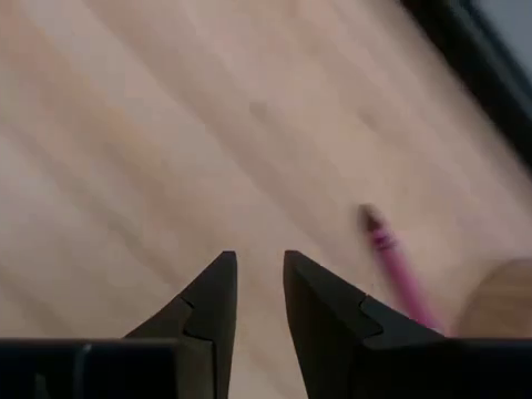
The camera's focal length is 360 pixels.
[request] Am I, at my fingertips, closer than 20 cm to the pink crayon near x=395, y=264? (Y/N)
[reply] Y
